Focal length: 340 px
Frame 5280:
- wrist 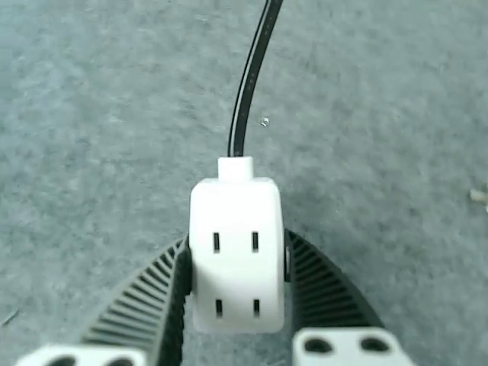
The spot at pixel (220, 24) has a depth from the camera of 9.6 inches.
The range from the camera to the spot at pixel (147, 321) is 3.2 inches.
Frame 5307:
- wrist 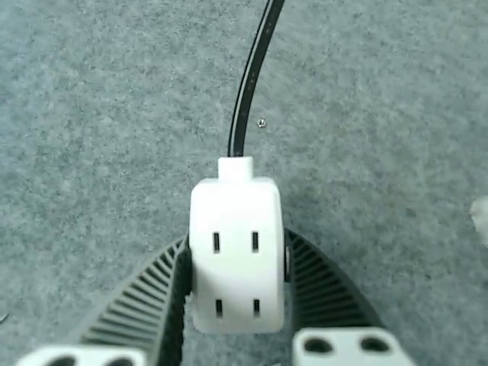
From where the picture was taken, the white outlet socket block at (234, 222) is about 4.3 inches away.
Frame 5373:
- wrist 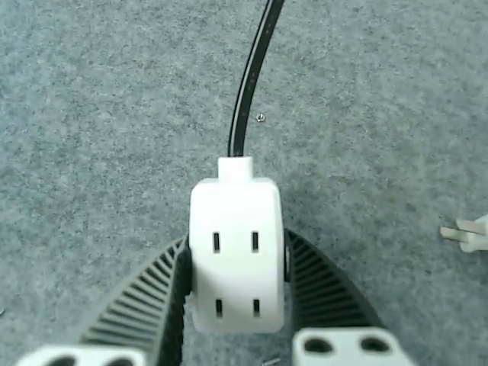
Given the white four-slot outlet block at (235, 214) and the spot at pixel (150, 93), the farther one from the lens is the spot at pixel (150, 93).
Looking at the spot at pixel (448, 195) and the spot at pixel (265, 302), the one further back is the spot at pixel (448, 195).
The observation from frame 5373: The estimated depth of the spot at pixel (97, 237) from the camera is 7.1 inches.
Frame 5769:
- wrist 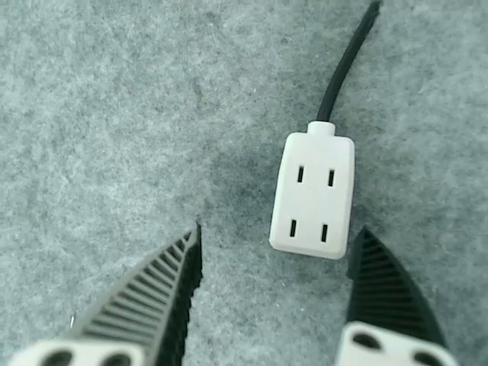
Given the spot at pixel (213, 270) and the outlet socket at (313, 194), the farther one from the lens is the spot at pixel (213, 270).
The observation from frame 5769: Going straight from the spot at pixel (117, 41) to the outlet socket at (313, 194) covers 5.1 inches.
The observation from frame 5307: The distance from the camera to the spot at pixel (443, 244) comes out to 7.6 inches.
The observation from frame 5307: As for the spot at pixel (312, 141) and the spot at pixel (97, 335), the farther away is the spot at pixel (312, 141).
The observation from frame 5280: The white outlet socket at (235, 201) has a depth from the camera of 4.3 inches.
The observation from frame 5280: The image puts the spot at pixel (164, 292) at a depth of 3.6 inches.
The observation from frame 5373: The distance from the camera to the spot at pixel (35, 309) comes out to 6.5 inches.
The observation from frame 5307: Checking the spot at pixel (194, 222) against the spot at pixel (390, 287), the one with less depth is the spot at pixel (194, 222).
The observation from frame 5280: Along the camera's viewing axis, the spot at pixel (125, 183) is 7.8 inches out.
